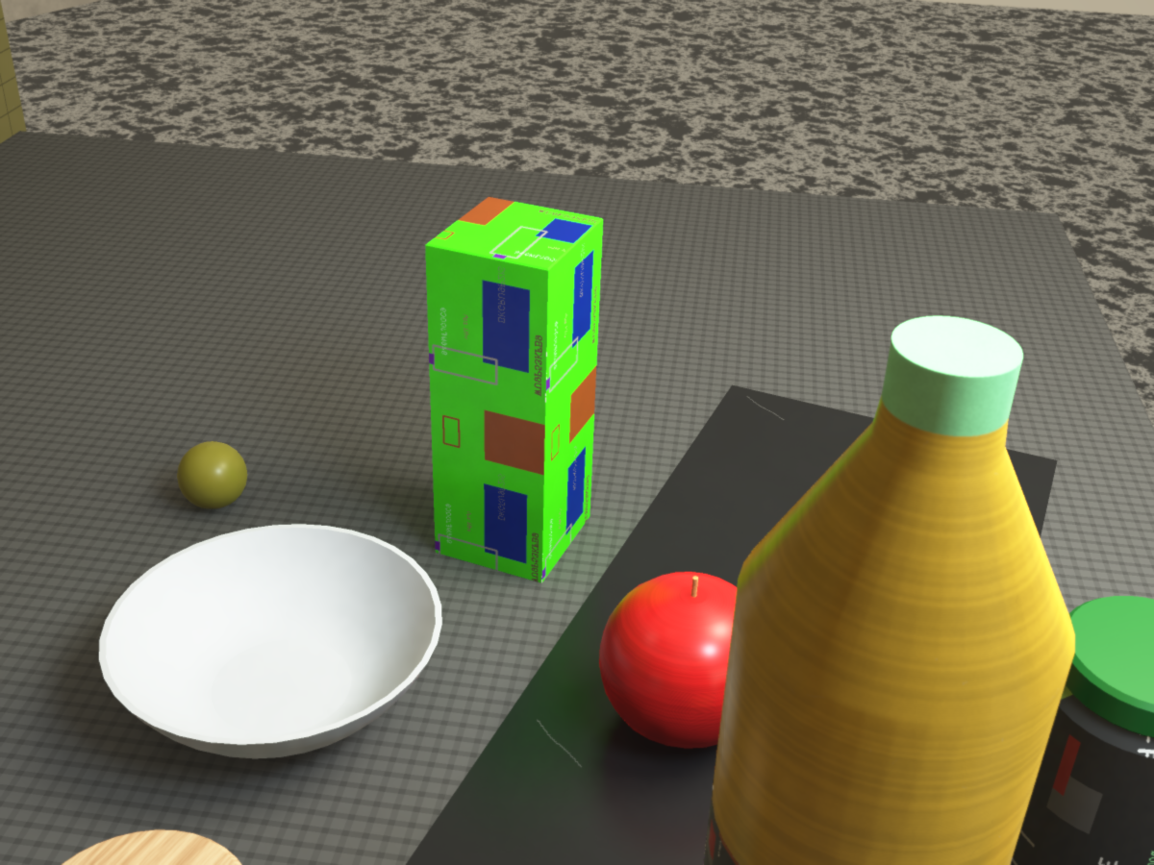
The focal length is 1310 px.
distance from camera to the box at (513,383) ... 66.4 cm
pixel (522,506) distance from viewpoint ... 70.1 cm
estimated depth of the ball at (212,475) ... 75.0 cm
greater camera distance (the bowl at (270,639), the bottle at (896,635)) ... the bowl
lens-to-pixel (840,693) distance ... 31.6 cm
pixel (863,444) camera distance ... 32.3 cm
depth order pixel (936,452) vs pixel (501,71) - farther ... pixel (501,71)
estimated depth of pixel (835,693) ... 31.7 cm
